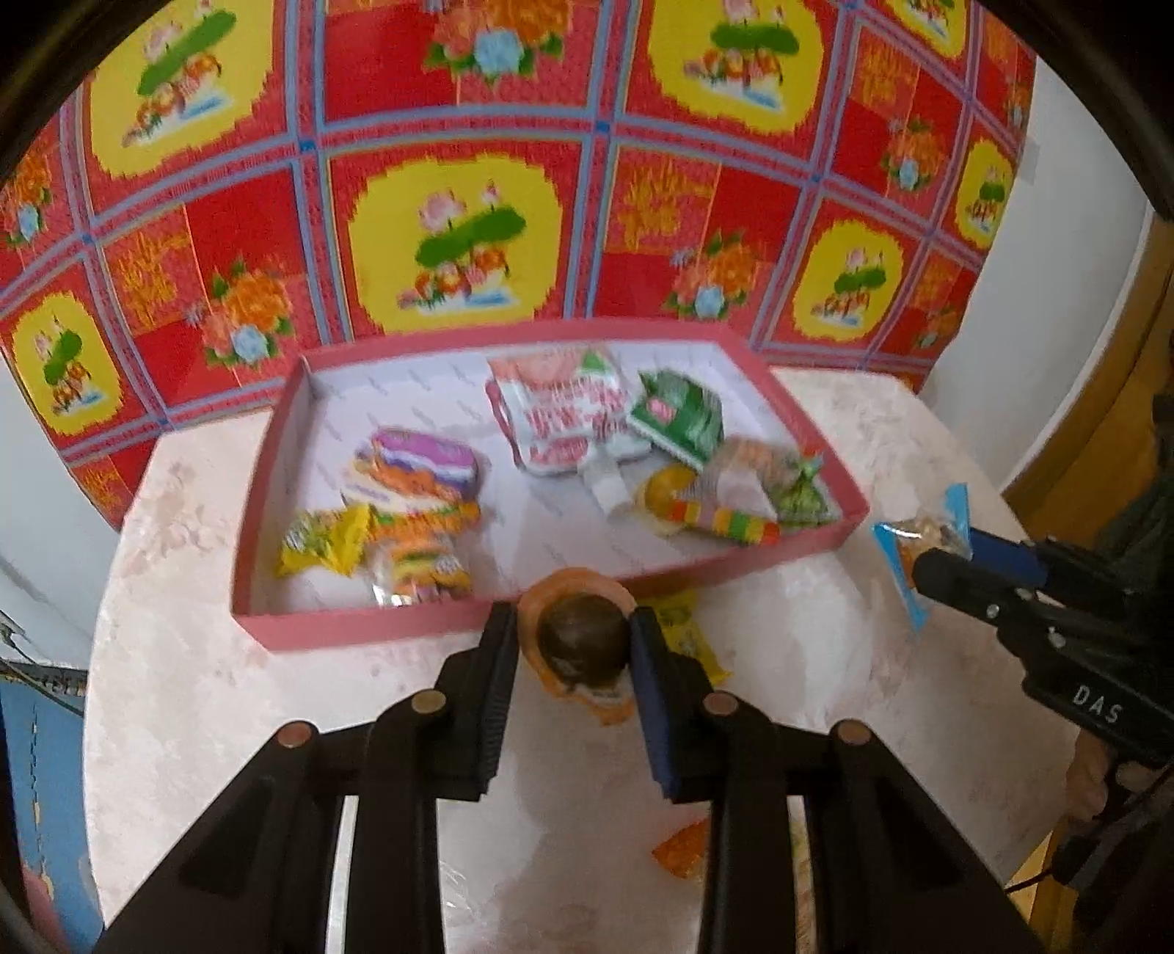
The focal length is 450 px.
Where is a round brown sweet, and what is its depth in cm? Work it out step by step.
Position in the image: (585, 627)
Edges: (582, 593), (582, 685)
Apparent size = 685 - 593 = 92 px
True size ≈ 2.5 cm
Distance from the camera = focal length · true size / apparent size = 450 · 2.5 / 92 = 12.2 cm
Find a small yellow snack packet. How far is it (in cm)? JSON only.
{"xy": [320, 538], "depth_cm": 16.0}
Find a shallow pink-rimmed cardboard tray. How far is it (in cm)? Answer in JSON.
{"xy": [422, 382], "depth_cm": 25.6}
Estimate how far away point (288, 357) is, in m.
0.223
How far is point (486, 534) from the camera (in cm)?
19.4
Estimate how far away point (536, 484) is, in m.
0.215
